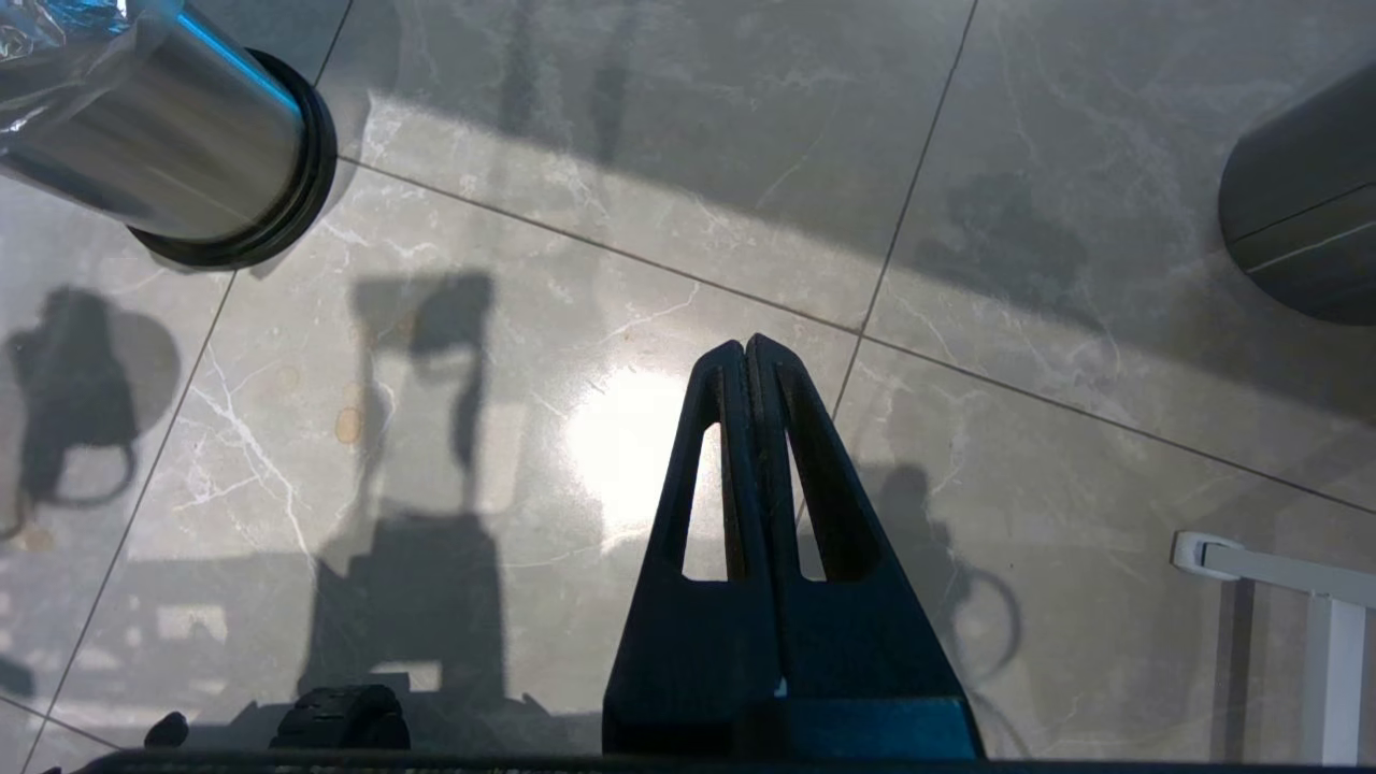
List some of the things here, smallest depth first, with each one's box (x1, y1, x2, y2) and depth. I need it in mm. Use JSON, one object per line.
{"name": "white metal frame", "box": [1172, 532, 1376, 765], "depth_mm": 428}
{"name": "metal trash can", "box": [1218, 63, 1376, 325], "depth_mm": 548}
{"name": "metal trash can", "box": [0, 0, 338, 269], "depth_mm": 564}

